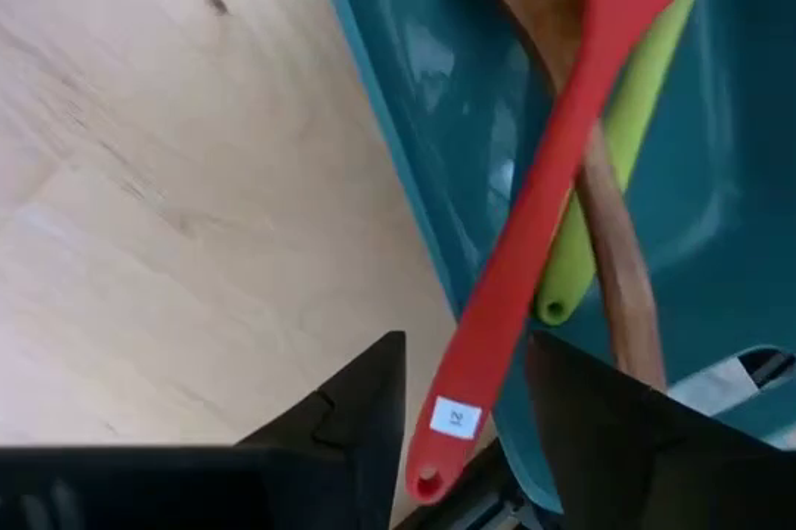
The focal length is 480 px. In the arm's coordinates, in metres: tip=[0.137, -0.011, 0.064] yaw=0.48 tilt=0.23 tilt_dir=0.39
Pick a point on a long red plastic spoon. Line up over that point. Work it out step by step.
Long red plastic spoon: pixel (482, 331)
Spot straight below the gripper: (400, 241)
Error right in the picture ≈ 0.008 m
Error up in the picture ≈ -0.002 m
Picture right, in the arm's axes = (cos(yaw), sin(yaw)) = (cos(0.48), sin(0.48)) = (0.887, 0.462)
Picture up, in the arm's axes = (-sin(yaw), cos(yaw)) = (-0.462, 0.887)
Move = error right × picture right + error up × picture up = 0.008 × (0.887, 0.462) + (-0.002) × (-0.462, 0.887) = (0.008, 0.002) m
Target = tip + move = (0.137, -0.011) + (0.008, 0.002) = (0.145, -0.009) m
Length of the move = √(0.008² + 0.002²) = 0.008 m
Lined up to begin with (within 0.02 m)? 0.008 < 0.02, so yes
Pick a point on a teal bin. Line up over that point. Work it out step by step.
Teal bin: pixel (755, 198)
Spot straight below the gripper: (400, 241)
Error right in the picture ≈ 0.138 m
Error up in the picture ≈ 0.015 m
Picture right, in the arm's axes = (cos(yaw), sin(yaw)) = (cos(0.48), sin(0.48)) = (0.887, 0.462)
Picture up, in the arm's axes = (-sin(yaw), cos(yaw)) = (-0.462, 0.887)
Move = error right × picture right + error up × picture up = 0.138 × (0.887, 0.462) + 0.015 × (-0.462, 0.887) = (0.115, 0.077) m
Target = tip + move = (0.137, -0.011) + (0.115, 0.077) = (0.252, 0.066) m
Length of the move = √(0.115² + 0.077²) = 0.138 m
Lined up to begin with (within 0.02 m)? 0.138 ≥ 0.02, so no
